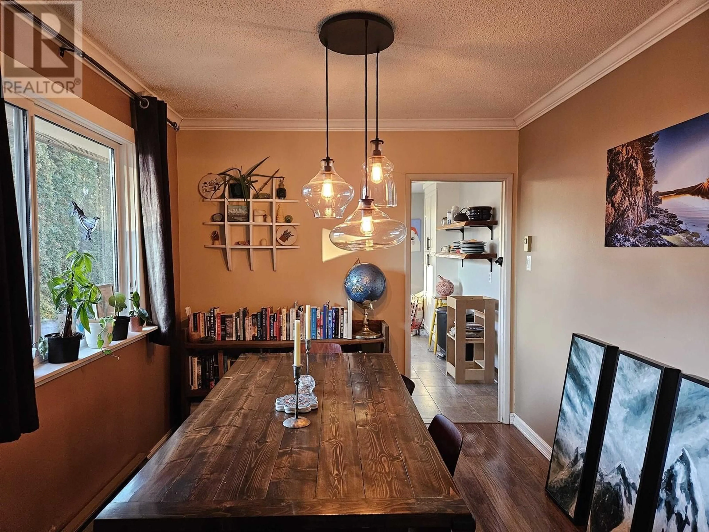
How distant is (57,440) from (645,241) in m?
2.83

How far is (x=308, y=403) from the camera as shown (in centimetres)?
179

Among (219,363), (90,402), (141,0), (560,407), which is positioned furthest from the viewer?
(219,363)

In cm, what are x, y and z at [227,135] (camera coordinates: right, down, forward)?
(-103, -106, 336)

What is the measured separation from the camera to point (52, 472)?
177 cm

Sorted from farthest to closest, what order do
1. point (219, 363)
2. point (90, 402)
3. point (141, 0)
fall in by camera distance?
point (219, 363), point (90, 402), point (141, 0)

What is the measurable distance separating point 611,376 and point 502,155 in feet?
6.46

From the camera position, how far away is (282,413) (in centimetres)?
175

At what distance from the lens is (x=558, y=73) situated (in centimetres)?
246

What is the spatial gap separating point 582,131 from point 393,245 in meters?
1.54

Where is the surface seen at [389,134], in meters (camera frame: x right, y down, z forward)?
(0.29, -1.09, 3.41)

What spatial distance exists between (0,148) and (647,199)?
261cm

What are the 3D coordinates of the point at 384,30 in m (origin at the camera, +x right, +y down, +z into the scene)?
(0.14, -1.07, 1.88)

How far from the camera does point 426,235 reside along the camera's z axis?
7137 millimetres

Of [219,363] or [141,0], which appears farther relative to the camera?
[219,363]

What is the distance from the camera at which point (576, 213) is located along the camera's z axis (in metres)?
2.54

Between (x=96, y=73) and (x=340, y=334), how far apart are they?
2283 mm

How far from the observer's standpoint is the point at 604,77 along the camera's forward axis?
229cm

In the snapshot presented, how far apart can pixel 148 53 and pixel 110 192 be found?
0.85 metres

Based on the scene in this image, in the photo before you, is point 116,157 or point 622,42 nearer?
point 622,42

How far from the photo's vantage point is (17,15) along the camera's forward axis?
1.60 metres

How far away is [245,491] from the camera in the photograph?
1199 mm

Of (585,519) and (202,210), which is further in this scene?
(202,210)
